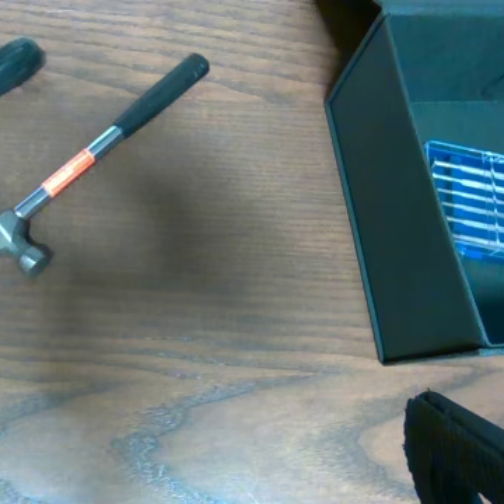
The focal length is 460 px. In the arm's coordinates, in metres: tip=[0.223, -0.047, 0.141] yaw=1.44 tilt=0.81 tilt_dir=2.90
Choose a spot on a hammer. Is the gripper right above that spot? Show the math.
Hammer: pixel (2, 230)
Spot straight below the gripper: (148, 415)
Offset right in the picture ≈ -0.084 m
Offset up in the picture ≈ 0.094 m
Picture right, in the arm's axes = (cos(yaw), sin(yaw)) = (cos(1.44), sin(1.44)) = (0.130, 0.991)
Picture up, in the arm's axes = (-sin(yaw), cos(yaw)) = (-0.991, 0.130)
Move = offset right × picture right + offset up × picture up = -0.084 × (0.130, 0.991) + 0.094 × (-0.991, 0.130) = (-0.104, -0.071) m
Target = tip + move = (0.223, -0.047) + (-0.104, -0.071) = (0.119, -0.118) m
Length of the move = √((-0.104)² + (-0.071)²) = 0.126 m
Lined up (within 0.02 m)? 0.126 ≥ 0.02, so no
